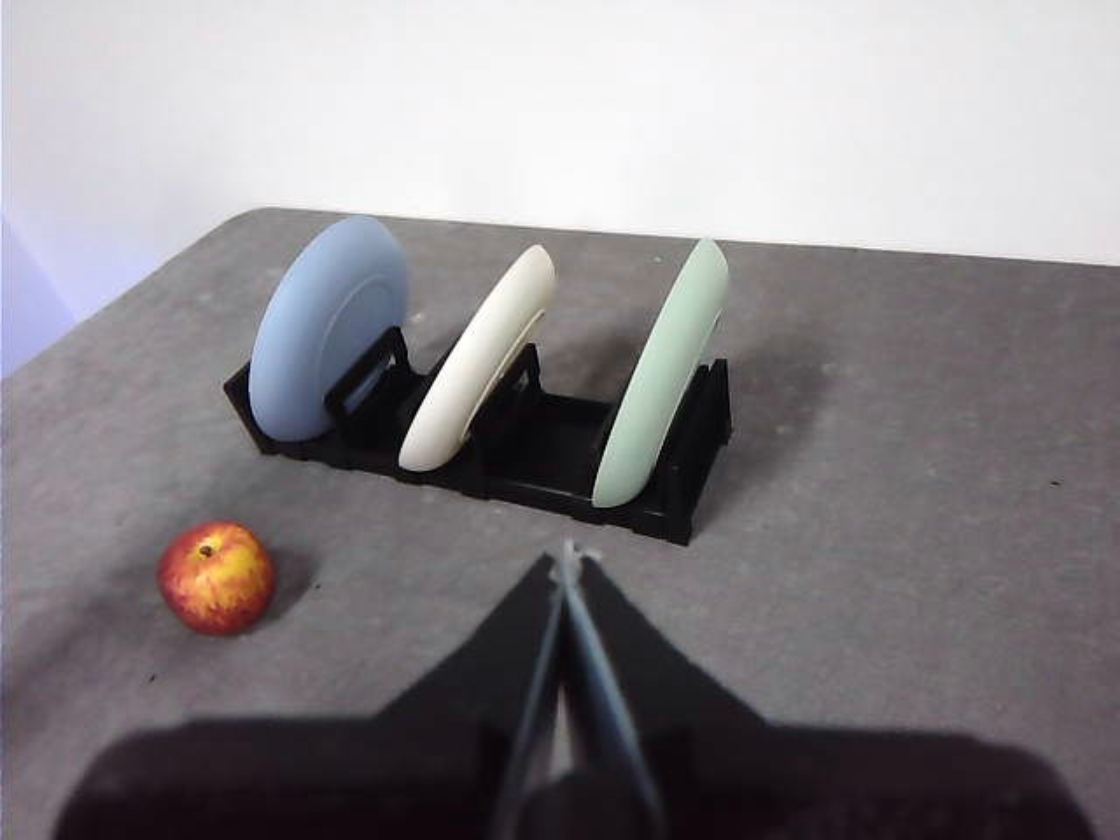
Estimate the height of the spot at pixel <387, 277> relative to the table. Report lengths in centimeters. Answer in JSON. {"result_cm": 12.8}
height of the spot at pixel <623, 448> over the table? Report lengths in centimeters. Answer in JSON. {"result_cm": 11.5}
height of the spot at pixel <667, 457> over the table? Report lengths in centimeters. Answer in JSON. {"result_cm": 7.6}
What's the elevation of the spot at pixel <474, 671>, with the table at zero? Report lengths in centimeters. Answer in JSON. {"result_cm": 37.1}
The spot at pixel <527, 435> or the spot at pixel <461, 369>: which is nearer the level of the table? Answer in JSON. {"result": "spot at pixel <527, 435>"}
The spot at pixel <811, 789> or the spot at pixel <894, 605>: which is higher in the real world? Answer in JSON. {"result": "spot at pixel <811, 789>"}
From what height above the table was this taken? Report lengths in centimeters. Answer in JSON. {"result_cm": 44.2}
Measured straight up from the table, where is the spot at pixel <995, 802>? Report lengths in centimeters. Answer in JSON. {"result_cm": 39.5}
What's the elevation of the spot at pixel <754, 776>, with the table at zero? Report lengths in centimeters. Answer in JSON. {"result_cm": 39.6}
